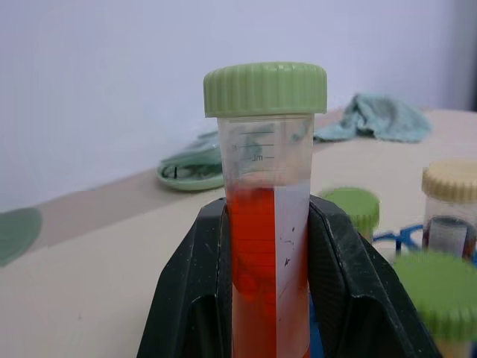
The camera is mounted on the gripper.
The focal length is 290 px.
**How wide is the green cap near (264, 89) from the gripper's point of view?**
Approximately 1.2 centimetres.

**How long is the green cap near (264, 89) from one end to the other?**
Approximately 3.1 centimetres.

